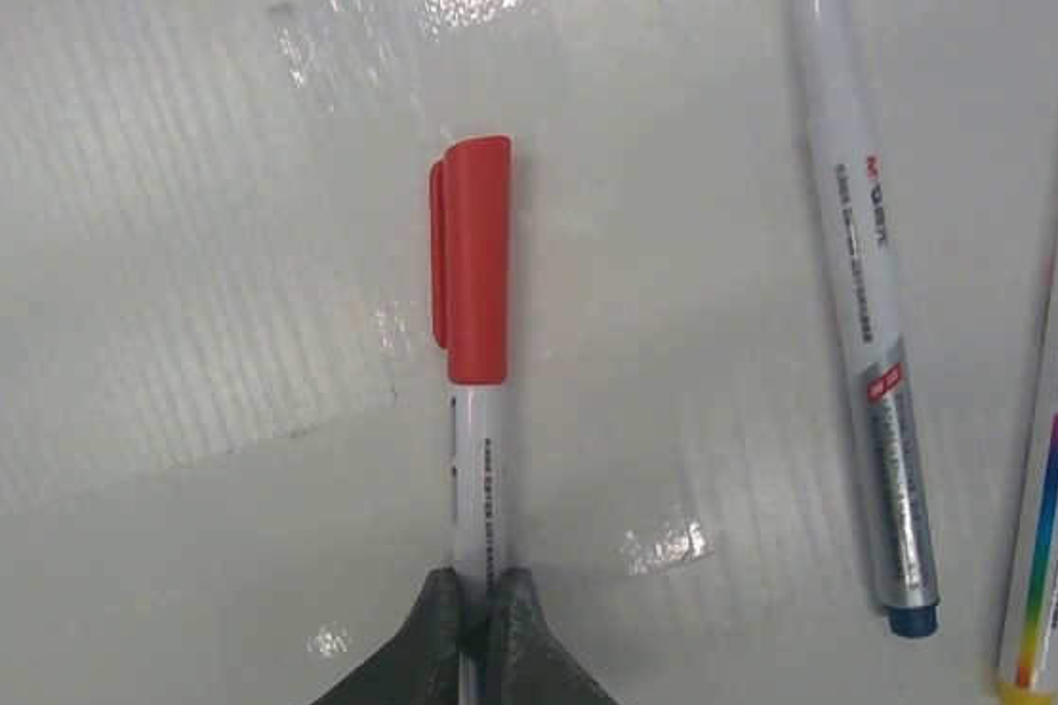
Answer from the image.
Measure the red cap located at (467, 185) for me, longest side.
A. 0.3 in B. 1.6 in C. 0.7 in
B.
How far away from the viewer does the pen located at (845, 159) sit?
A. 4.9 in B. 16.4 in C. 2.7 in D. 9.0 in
A.
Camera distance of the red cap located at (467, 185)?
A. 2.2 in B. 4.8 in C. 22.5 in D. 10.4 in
B.
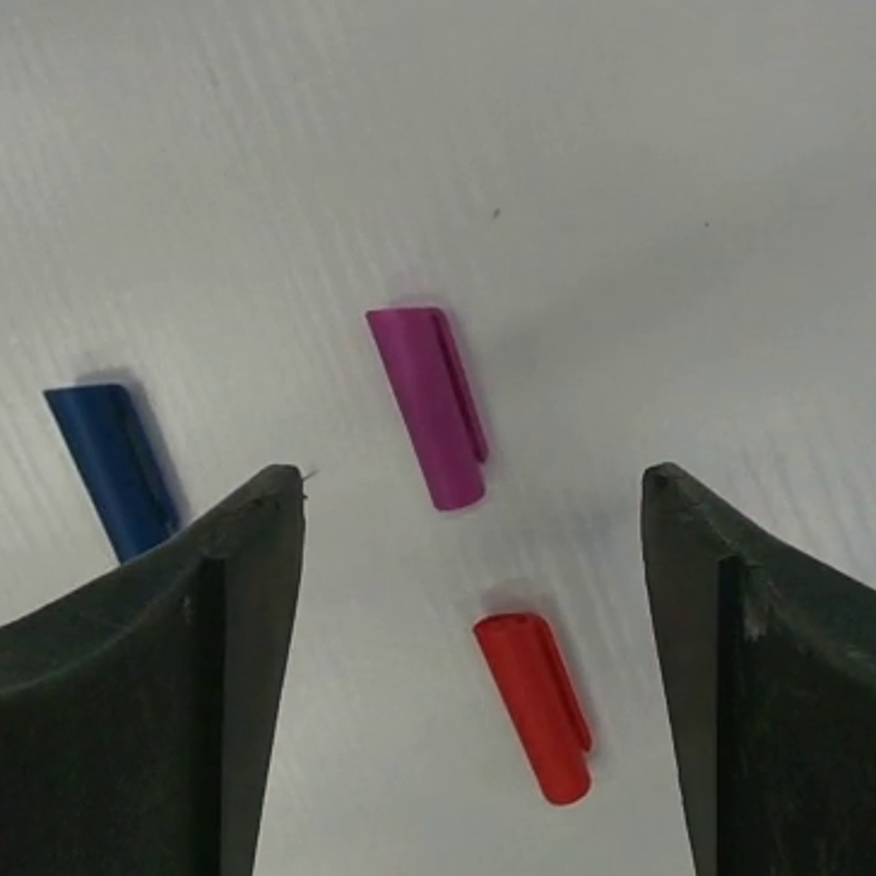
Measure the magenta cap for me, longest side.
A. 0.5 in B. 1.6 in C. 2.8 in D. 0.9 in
B.
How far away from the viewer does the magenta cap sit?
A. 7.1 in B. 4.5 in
A.
